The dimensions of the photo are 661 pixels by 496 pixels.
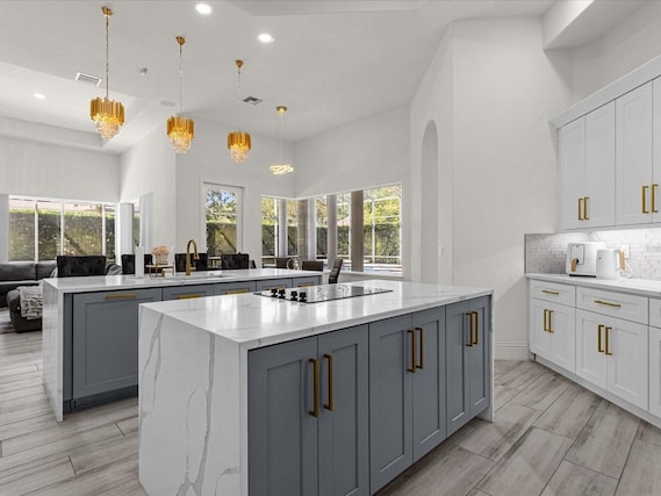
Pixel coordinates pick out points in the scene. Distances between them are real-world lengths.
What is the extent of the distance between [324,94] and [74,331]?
15.6 ft

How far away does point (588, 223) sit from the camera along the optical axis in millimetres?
3478

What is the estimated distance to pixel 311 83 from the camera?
5.38 m

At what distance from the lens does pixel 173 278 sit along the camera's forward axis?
126 inches

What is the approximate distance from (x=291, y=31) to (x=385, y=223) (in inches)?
148

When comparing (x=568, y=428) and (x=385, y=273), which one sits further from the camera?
(x=385, y=273)

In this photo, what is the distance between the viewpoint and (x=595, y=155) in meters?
3.38

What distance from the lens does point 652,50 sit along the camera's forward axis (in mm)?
3231

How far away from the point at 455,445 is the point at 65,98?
7573 millimetres

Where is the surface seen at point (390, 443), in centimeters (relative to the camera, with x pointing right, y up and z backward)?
(27, -88, -169)

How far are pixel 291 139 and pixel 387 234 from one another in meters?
3.08

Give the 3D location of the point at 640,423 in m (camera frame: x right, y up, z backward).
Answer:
(2.03, -1.15, -2.52)

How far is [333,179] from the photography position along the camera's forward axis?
7492 millimetres

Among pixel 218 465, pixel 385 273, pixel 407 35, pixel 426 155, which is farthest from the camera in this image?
pixel 385 273

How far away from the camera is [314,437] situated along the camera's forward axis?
1.35 meters

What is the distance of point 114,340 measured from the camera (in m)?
2.70

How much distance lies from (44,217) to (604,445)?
33.4 feet

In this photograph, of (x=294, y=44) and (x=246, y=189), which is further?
(x=246, y=189)

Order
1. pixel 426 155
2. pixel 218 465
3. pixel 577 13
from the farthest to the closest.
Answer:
pixel 426 155, pixel 577 13, pixel 218 465

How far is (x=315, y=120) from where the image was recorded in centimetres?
697

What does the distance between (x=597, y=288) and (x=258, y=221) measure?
5.88 meters

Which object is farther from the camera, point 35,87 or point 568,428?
point 35,87

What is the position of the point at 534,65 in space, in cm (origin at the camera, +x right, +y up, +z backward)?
(208, 186, -388)
